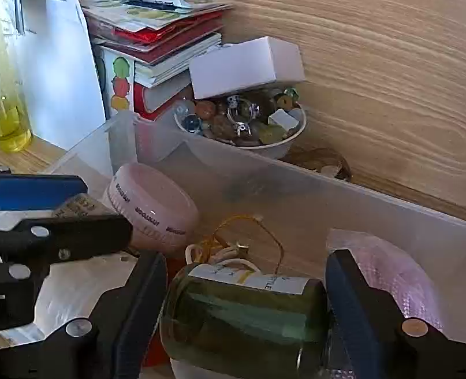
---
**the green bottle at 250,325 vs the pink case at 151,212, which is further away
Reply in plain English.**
The pink case, I'd say.

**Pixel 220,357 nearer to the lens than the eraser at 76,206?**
Yes.

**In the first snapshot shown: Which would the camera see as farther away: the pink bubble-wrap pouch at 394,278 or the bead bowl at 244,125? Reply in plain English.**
The bead bowl is the farther one.

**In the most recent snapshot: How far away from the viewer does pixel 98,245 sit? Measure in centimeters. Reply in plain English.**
About 13.9 centimetres.

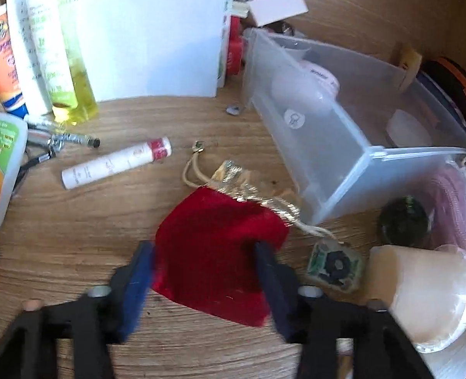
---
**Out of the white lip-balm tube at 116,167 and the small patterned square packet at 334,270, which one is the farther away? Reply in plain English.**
The white lip-balm tube is more distant.

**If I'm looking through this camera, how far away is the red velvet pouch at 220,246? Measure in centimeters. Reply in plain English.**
Its depth is about 12.0 centimetres.

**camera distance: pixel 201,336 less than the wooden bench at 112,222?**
Yes.

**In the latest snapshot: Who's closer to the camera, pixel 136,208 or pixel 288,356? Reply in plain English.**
pixel 288,356

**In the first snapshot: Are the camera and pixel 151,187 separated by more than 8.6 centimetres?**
Yes.

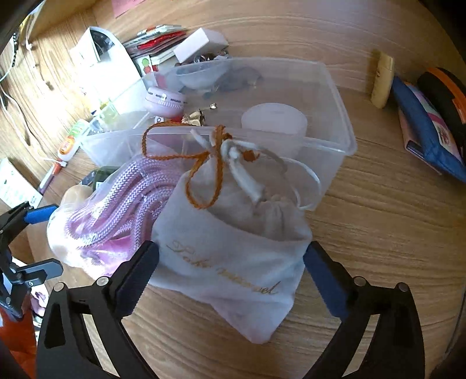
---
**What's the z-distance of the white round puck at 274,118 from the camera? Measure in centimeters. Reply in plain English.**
Roughly 16.0 centimetres.

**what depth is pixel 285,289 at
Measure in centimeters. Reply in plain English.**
The depth is 9.2 centimetres.

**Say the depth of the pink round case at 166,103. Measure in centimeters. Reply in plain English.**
Close to 19.9 centimetres.

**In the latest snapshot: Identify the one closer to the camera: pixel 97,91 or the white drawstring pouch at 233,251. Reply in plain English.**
Going with the white drawstring pouch at 233,251.

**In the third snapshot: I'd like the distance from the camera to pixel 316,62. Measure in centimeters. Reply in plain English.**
About 14.8 centimetres.

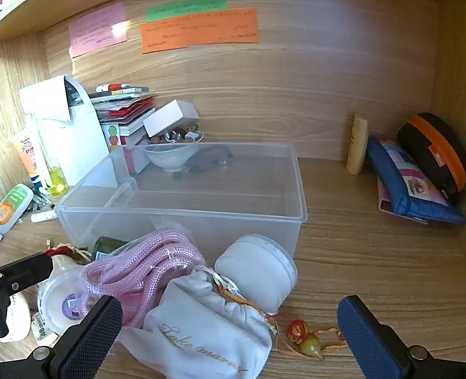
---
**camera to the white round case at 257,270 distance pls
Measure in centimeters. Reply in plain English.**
It's roughly 18.3 centimetres from the lens.

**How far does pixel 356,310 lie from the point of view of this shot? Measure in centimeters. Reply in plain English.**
Estimated at 8.2 centimetres.

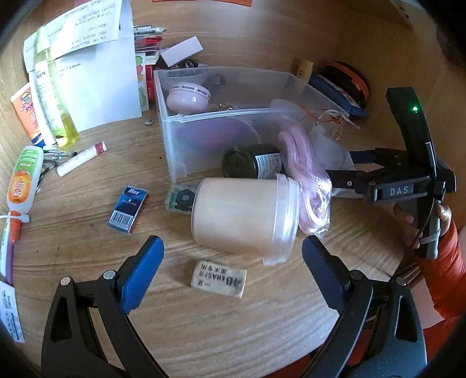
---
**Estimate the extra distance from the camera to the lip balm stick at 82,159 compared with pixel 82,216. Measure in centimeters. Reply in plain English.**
3.3 centimetres.

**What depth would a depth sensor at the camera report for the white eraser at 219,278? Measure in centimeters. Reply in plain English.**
Approximately 12.2 centimetres.

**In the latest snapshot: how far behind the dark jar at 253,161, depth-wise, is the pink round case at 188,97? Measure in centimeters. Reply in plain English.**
That's about 5.6 centimetres.

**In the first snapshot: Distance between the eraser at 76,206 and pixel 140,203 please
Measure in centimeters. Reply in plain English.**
Around 4.0 centimetres, point to point.

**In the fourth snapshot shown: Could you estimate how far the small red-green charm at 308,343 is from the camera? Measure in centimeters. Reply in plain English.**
The small red-green charm at 308,343 sits about 16.4 centimetres away.

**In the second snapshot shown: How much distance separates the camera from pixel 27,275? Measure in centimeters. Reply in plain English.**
I'd say 10.1 centimetres.

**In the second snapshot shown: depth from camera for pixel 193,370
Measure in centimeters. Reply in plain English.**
Maybe 9.5 centimetres.

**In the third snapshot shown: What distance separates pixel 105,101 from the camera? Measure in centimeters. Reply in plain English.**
Around 28.7 centimetres.

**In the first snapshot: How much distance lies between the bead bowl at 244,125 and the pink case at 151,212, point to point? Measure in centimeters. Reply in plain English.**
Roughly 10.5 centimetres in a straight line.

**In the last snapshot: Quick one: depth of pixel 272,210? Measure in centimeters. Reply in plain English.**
Somewhere near 10.4 centimetres.

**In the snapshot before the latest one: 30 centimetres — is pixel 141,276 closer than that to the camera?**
Yes.

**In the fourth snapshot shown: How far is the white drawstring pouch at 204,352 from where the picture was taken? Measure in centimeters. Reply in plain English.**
Depth: 14.2 centimetres.

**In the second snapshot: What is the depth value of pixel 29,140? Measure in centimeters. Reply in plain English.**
It's 14.9 centimetres away.

